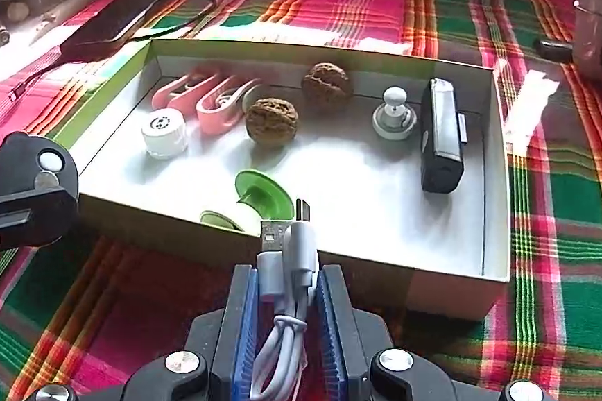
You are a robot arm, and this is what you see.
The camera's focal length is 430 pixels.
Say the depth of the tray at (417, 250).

0.192 m

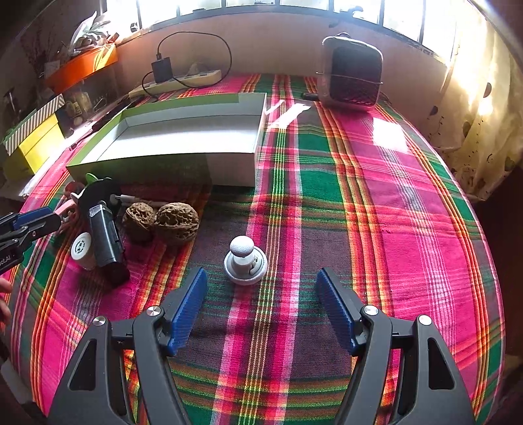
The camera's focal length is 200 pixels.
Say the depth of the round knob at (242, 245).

0.101 m

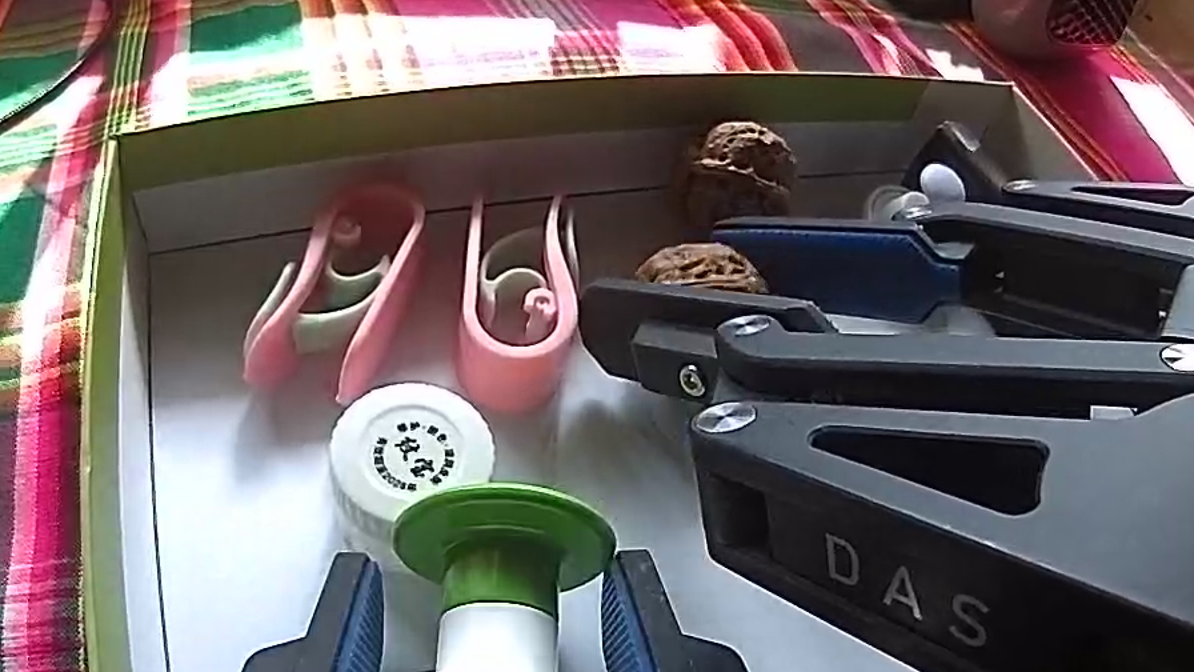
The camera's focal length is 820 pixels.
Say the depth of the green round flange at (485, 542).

0.112 m

